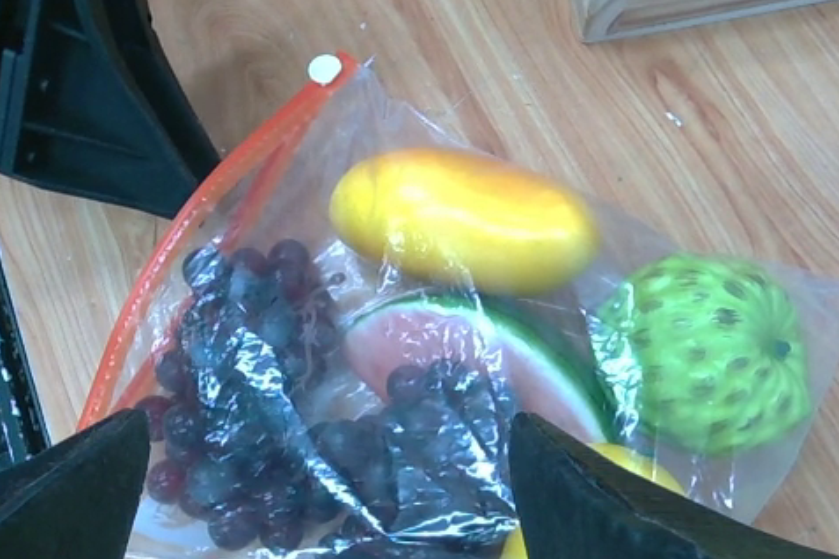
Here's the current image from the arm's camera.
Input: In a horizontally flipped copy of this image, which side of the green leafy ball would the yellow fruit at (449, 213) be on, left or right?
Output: Right
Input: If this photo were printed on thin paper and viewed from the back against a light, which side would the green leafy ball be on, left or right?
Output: Left
